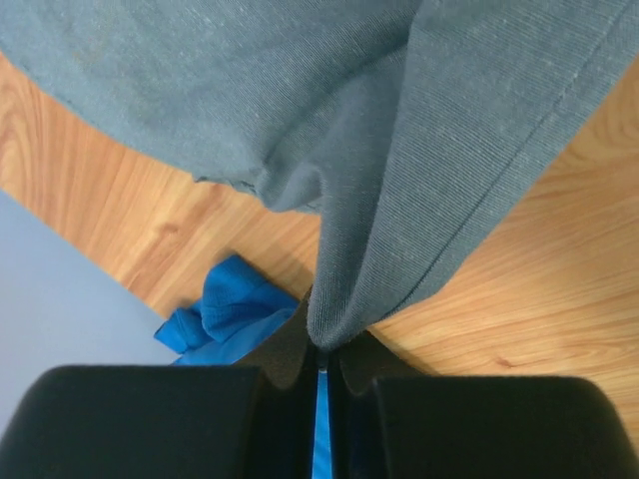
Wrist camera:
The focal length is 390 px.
Query: Need depth of the spot at column 226, row 114 from the camera. Round it. Say it as you would aloud.
Result: fourteen centimetres
Query: From the camera, how far is the grey cloth at column 300, row 100? Round it. Say it as you would aloud.
Result: thirteen centimetres
Query: camera to the spot at column 350, row 42 distance pls
Round it. Say it as you would aloud.
Result: twelve centimetres
Query: Tell me the distance from the viewpoint to the spot at column 126, row 260. Round it. Say it as you would aloud.
Result: twenty-eight centimetres
